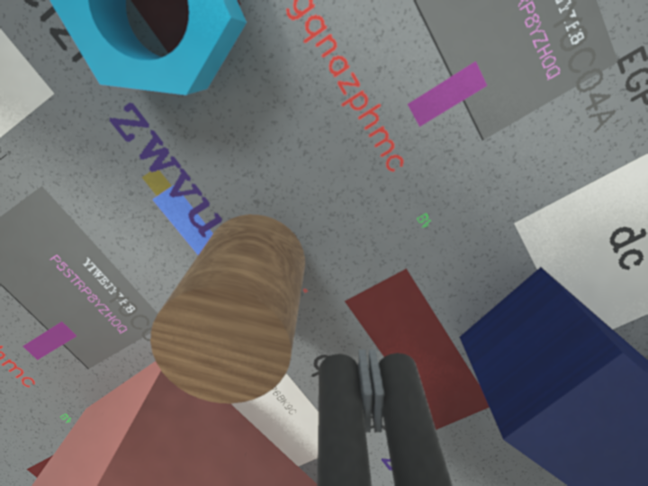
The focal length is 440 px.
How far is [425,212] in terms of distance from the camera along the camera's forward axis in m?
0.145

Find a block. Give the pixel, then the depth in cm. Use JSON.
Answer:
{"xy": [562, 385], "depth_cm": 11.6}

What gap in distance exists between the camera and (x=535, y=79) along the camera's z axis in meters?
0.128

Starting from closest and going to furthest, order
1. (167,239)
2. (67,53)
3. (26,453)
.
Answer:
(67,53) < (167,239) < (26,453)

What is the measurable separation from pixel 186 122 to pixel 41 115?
4.5cm

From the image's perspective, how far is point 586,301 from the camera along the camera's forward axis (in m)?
0.157

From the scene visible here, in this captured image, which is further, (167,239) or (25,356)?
(25,356)

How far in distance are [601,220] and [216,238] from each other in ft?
0.412

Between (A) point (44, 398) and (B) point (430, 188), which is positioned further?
(A) point (44, 398)

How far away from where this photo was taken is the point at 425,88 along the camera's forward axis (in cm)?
13.0

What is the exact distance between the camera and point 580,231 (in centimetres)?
14.6

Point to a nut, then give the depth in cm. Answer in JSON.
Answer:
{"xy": [129, 56], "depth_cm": 11.0}

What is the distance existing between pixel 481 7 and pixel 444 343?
0.113 meters

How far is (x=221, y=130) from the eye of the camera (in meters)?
0.136

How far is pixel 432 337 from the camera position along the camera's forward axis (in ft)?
0.541

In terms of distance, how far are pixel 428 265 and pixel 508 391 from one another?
0.153 feet

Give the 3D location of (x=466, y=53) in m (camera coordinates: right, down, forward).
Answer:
(0.041, -0.055, 0.125)

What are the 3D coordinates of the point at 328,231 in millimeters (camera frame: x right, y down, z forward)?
(2, -4, 149)

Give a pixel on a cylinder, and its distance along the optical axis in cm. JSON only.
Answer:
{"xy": [233, 313], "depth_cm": 10.4}

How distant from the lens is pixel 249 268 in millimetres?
113
